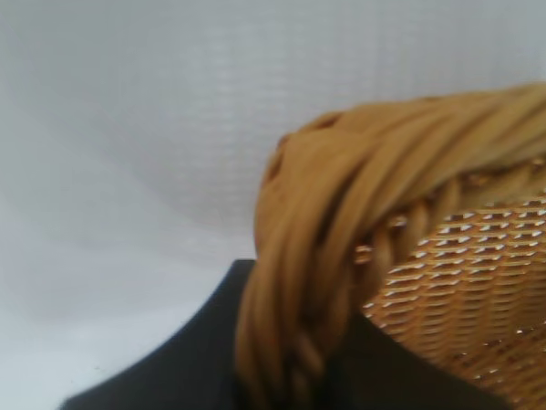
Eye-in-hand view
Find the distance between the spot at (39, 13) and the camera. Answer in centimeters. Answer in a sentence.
The z-distance from the camera to the spot at (39, 13) is 17.3 cm.

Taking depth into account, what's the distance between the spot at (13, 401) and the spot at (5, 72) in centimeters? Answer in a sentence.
The spot at (13, 401) and the spot at (5, 72) sit about 15.3 cm from each other.

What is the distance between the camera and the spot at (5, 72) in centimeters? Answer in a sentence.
The camera's distance to the spot at (5, 72) comes out to 17.6 cm.

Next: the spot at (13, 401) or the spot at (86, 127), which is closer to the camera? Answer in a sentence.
From the camera's viewpoint, the closer of the spot at (13, 401) and the spot at (86, 127) is the spot at (86, 127).

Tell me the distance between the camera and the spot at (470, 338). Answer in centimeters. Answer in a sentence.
Along the camera's viewing axis, the spot at (470, 338) is 21.3 cm out.

